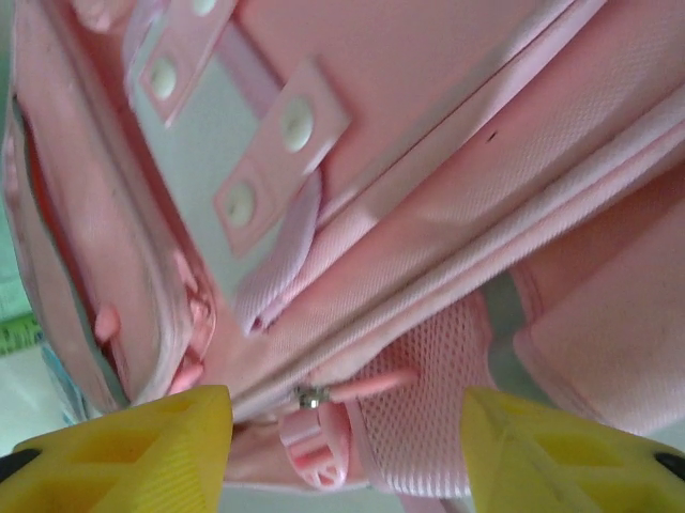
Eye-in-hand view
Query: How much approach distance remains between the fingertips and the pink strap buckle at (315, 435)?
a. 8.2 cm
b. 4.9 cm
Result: b
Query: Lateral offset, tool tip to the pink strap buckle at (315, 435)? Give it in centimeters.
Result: 1.2 cm to the left.
